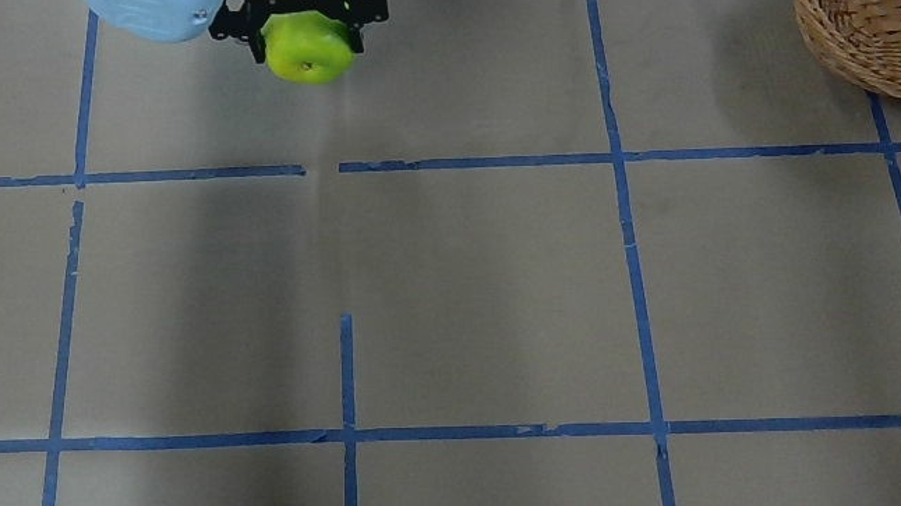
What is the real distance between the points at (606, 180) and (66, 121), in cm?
50.0
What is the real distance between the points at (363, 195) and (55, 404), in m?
0.316
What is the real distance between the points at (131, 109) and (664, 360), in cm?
52.2
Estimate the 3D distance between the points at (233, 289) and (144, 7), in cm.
37.8
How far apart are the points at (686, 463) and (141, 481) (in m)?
0.431
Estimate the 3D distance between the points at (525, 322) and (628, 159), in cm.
17.9
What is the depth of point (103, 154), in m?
0.904
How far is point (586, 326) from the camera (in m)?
0.812
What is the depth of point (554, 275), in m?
0.831
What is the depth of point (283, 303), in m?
0.834
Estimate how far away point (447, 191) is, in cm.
86.9
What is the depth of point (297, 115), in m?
0.907
